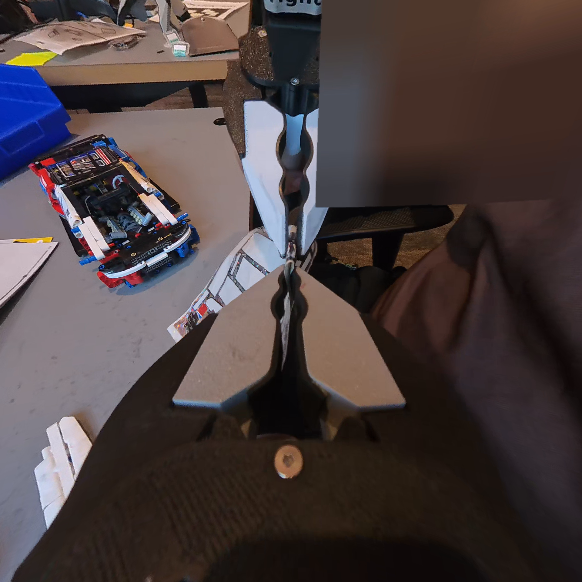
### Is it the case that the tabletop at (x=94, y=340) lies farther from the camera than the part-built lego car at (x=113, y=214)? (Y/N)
N

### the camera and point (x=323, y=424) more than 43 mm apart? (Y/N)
Y

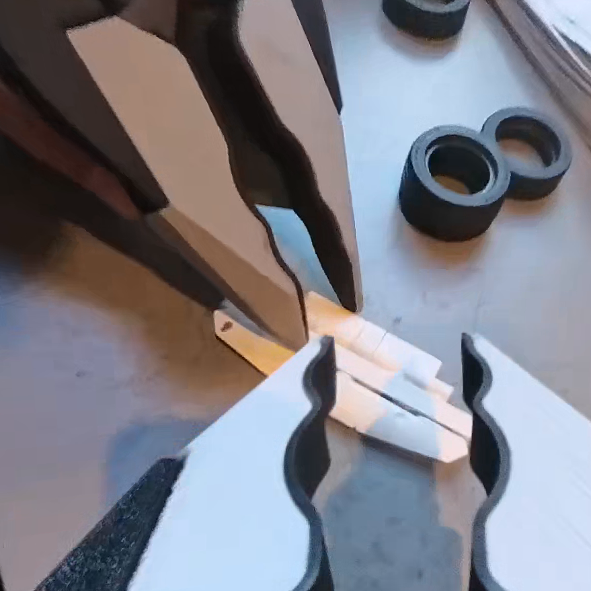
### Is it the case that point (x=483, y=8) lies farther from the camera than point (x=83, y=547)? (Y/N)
Y

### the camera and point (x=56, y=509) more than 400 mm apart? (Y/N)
N

